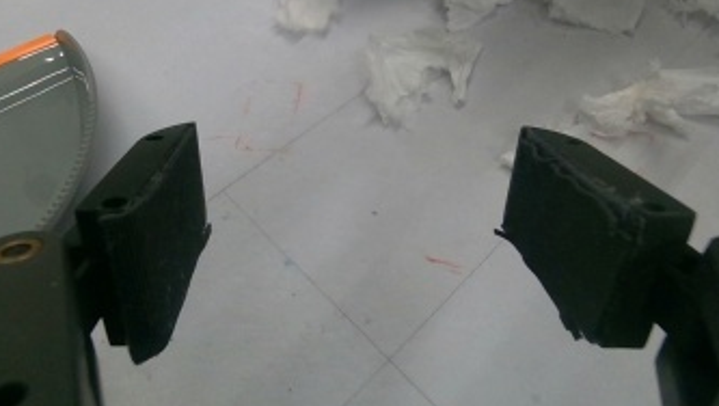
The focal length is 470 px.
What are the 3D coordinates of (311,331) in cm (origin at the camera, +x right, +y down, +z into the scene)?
(-1.6, 4.4, 15.9)

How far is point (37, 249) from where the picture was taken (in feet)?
0.232

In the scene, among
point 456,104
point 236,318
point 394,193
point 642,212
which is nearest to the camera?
point 642,212

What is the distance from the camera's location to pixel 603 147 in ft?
0.687

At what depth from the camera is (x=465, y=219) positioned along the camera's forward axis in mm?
186

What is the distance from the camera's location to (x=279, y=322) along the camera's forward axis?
159mm

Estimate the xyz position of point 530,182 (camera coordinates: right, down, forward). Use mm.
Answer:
(36, -4, 102)

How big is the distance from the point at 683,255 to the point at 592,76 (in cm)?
18.0

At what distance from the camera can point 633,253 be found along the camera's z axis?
0.253ft

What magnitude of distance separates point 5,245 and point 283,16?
0.204 meters

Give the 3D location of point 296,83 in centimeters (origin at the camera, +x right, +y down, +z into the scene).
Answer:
(-3.0, -5.7, 22.0)

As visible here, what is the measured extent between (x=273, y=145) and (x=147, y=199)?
0.125m

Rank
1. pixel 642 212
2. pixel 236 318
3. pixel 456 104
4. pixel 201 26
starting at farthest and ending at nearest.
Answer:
pixel 201 26, pixel 456 104, pixel 236 318, pixel 642 212

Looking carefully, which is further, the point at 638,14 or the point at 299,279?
the point at 638,14

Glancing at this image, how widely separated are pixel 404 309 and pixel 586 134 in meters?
0.117

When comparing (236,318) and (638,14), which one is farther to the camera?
(638,14)

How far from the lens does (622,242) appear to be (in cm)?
7.8

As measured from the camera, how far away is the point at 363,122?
210 millimetres

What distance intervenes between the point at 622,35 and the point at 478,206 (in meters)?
0.139

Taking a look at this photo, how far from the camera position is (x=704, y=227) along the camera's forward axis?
0.191m

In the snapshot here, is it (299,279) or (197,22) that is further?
(197,22)

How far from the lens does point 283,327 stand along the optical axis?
0.158m
